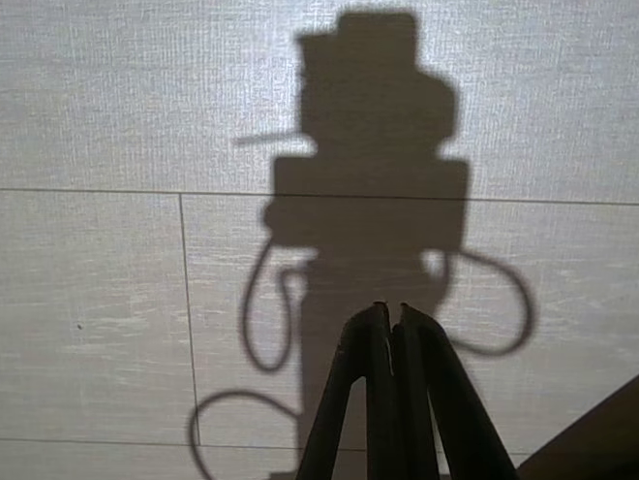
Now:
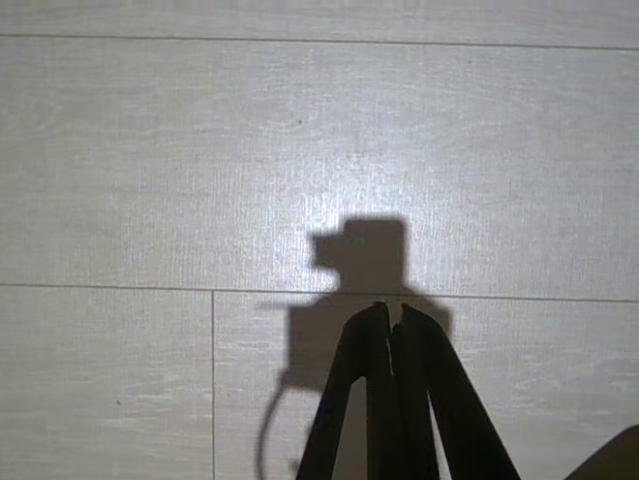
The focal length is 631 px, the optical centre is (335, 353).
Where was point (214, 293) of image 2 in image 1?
[182, 197]
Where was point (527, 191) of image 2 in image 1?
[582, 61]
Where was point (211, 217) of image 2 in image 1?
[171, 98]
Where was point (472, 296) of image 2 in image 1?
[502, 199]
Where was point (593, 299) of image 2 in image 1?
out of view
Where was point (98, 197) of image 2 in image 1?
[22, 71]
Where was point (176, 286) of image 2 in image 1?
[134, 188]
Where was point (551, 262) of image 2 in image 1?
[604, 156]
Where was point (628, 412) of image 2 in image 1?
out of view
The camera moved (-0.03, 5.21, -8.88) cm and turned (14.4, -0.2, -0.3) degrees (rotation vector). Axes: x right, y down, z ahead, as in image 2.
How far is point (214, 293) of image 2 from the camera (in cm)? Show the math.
Match in image 1: (182, 197)
Lens distortion: small
Without the rotation = (182, 197) rotated by (-14.4, 0.2, 0.3) degrees = (189, 358)
Parallax in y = 358 − 293 = 65 px
Pixels from centre = 358 − 353 = 5 px
Depth = (focal length × move down − pixels from centre × move ahead) ÷ parallax = (631 × 5.21 − 5 × (-8.88)) ÷ 65 = (3287.51 − (-44.4)) ÷ 65 = 3331.91 ÷ 65 = 51.3 cm
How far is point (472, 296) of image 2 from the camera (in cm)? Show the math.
Match in image 1: (502, 199)
Lens distortion: small
Without the rotation = (502, 199) rotated by (-14.4, 0.2, 0.3) degrees = (500, 361)
Parallax in y = 361 − 296 = 65 px
Pixels from centre = 361 − 353 = 8 px
Depth = (focal length × move down − pixels from centre × move ahead) ÷ parallax = (631 × 5.21 − 8 × (-8.88)) ÷ 65 = (3287.51 − (-71.04)) ÷ 65 = 3358.55 ÷ 65 = 51.7 cm
